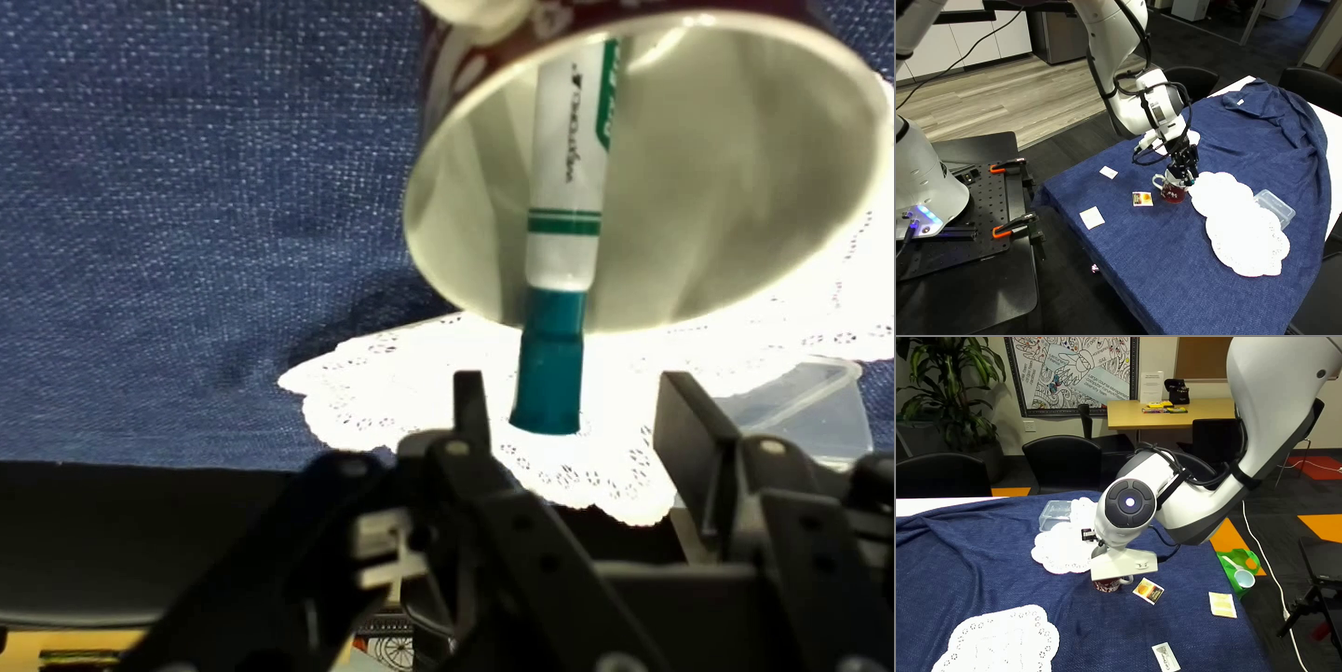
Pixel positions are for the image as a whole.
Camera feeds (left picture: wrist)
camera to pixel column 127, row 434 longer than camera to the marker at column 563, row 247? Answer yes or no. yes
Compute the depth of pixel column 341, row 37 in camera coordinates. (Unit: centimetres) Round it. 20cm
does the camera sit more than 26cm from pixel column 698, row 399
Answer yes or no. no
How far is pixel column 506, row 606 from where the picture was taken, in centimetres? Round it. 8cm
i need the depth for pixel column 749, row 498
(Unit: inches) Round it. 4in
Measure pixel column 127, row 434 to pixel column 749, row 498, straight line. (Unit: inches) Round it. 18in
